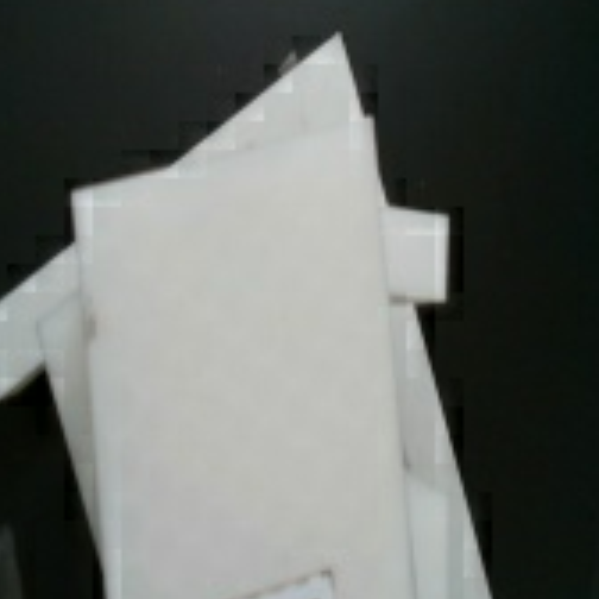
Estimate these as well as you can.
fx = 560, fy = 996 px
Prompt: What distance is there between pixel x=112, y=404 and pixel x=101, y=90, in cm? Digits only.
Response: 19

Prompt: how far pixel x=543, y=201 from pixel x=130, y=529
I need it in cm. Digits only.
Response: 26

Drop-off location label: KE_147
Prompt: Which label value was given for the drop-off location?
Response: The drop-off location label is KE_147.

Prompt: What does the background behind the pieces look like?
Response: It is a plain, very dark, nearly black surface.

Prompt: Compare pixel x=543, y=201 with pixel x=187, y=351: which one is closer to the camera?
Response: pixel x=187, y=351

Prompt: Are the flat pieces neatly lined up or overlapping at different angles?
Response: Overlapping at different angles

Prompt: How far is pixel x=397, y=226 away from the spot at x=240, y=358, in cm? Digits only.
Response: 6

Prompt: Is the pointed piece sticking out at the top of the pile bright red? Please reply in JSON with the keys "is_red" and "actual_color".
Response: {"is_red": false, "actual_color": "white"}

